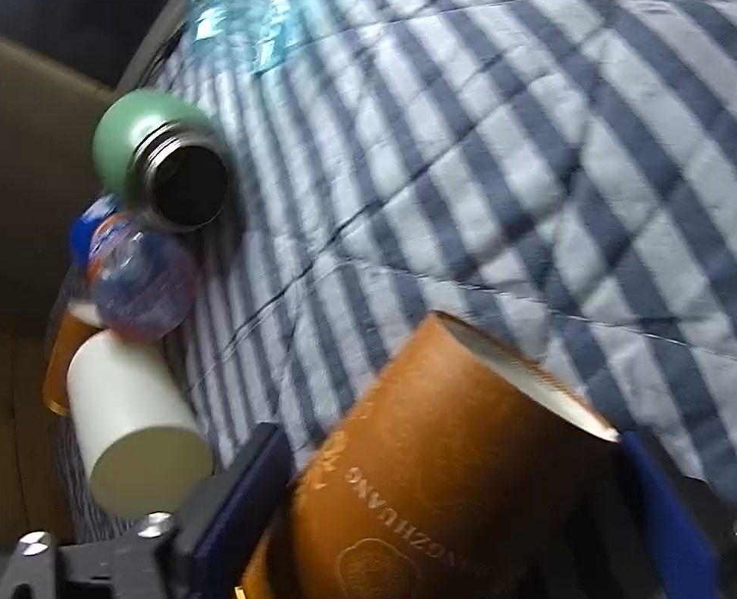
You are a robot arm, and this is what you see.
In camera coordinates, the surface at x=95, y=278 has a depth of 24.8 cm.
Between the surface at x=439, y=537 and the surface at x=735, y=308, the distance is 8.8 cm.
In terms of distance to the camera, between the surface at x=243, y=530 and the surface at x=130, y=295 the larger belongs to the surface at x=130, y=295.
The range from the camera to the surface at x=735, y=308 is 9.0 cm.
